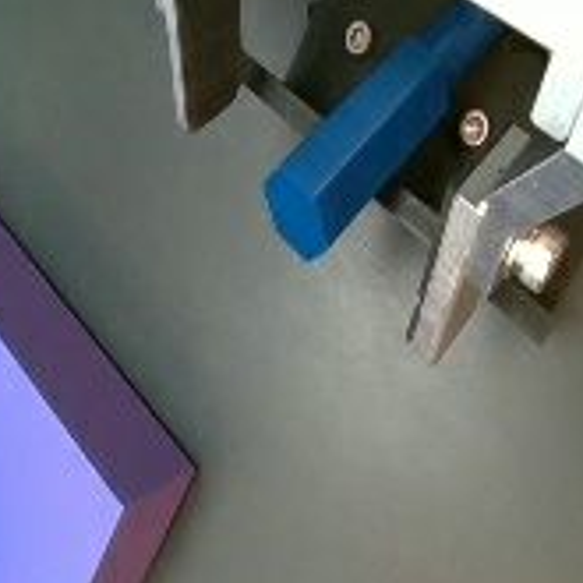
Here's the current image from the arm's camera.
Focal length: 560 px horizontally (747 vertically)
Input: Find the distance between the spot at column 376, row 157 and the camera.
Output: 14.8 cm
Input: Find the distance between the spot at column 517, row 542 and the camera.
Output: 19.8 cm
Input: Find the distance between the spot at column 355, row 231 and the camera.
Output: 22.2 cm
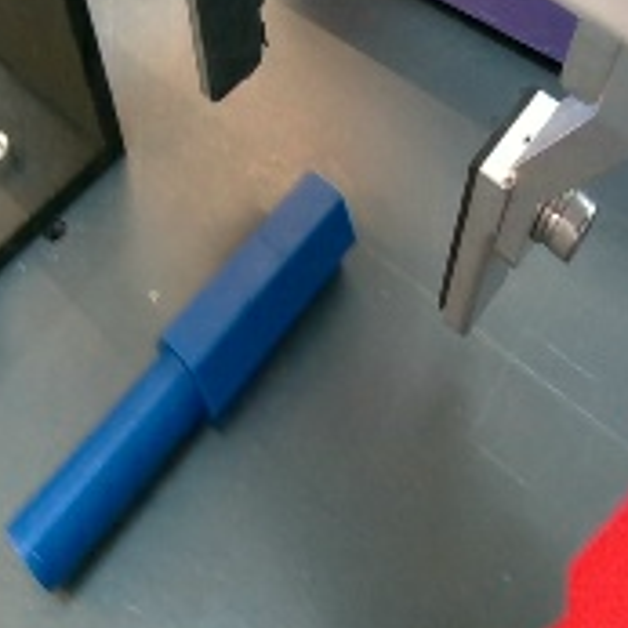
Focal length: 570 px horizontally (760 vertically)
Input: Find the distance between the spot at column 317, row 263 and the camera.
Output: 15.1 cm
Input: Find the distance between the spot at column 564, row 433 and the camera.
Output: 14.4 cm
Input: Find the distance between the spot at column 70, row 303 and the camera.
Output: 16.4 cm
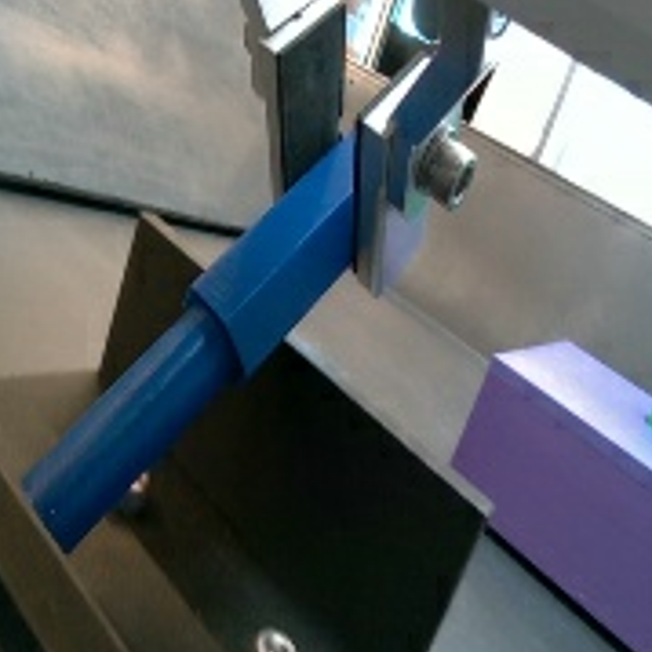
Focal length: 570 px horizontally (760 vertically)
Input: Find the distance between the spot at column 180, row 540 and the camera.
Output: 13.9 cm
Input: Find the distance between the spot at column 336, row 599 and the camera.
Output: 13.8 cm
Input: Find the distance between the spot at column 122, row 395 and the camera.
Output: 12.0 cm
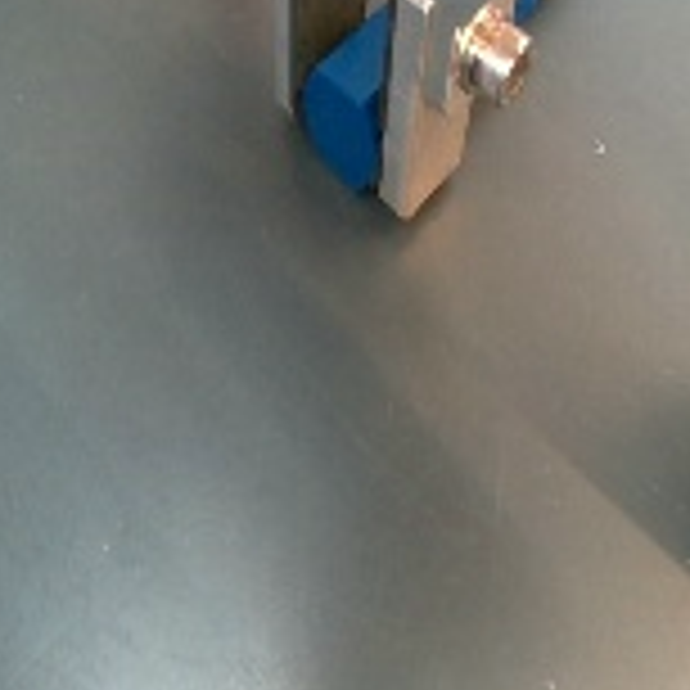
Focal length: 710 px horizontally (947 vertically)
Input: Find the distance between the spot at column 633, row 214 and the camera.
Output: 15.0 cm
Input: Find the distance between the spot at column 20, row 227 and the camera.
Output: 14.1 cm
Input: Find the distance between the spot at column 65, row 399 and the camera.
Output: 12.8 cm
